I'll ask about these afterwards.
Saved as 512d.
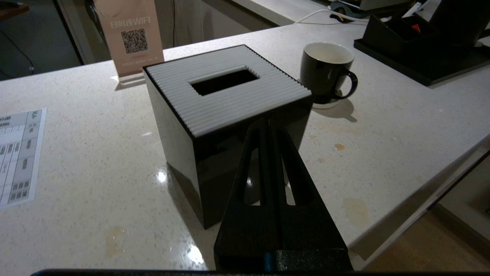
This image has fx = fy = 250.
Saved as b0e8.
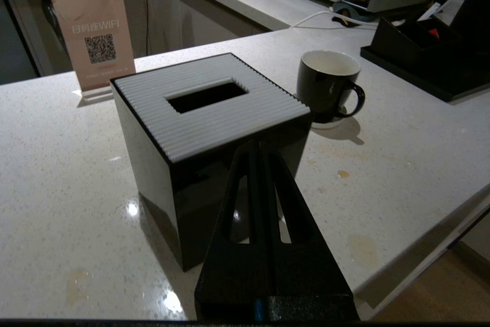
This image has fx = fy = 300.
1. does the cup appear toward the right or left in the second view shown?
right
